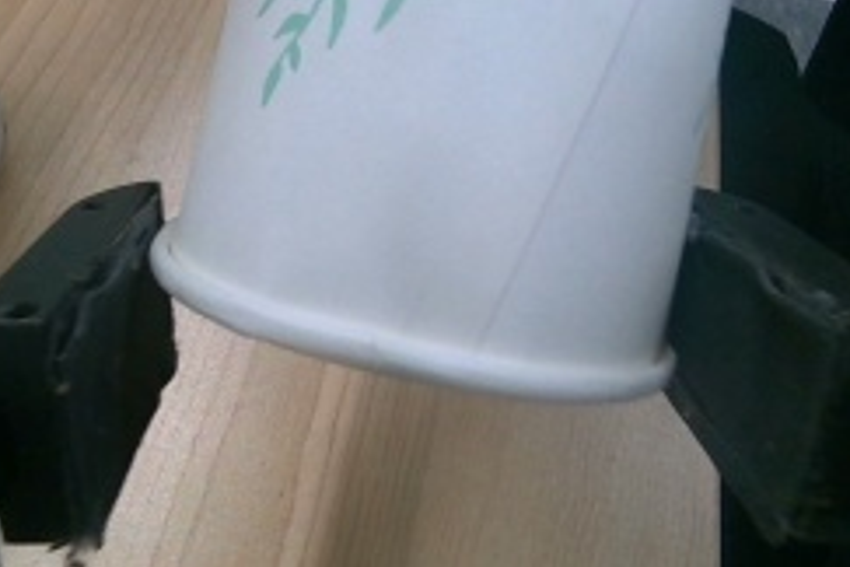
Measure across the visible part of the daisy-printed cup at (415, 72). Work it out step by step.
True span ≈ 5.2 cm
Opposite edges: (226, 39), (706, 123)
Apparent span = √((706 − 226)² + (123 − 39)²) = 487 px
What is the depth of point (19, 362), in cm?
7.1
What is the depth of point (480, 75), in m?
0.072
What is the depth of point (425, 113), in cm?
7.2
